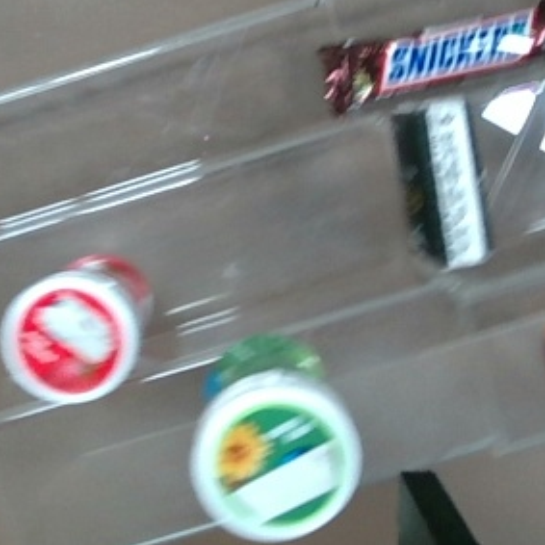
The width of the white lid near (x=287, y=474) is 6 cm.
